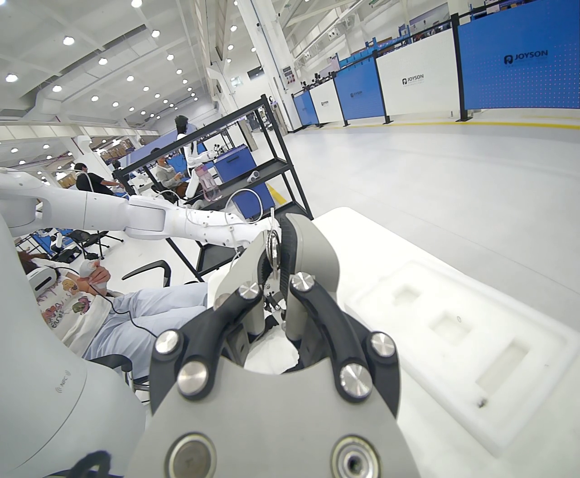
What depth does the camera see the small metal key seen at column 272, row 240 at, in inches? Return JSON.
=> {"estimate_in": 4.6}
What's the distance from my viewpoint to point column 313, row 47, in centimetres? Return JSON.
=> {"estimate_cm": 550.0}
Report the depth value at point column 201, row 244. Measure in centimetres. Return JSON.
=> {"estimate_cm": 157.5}
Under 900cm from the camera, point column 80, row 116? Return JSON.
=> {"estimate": true}
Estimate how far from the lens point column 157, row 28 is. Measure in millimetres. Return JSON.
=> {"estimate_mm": 4067}
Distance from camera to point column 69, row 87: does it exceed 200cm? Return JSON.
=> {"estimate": true}
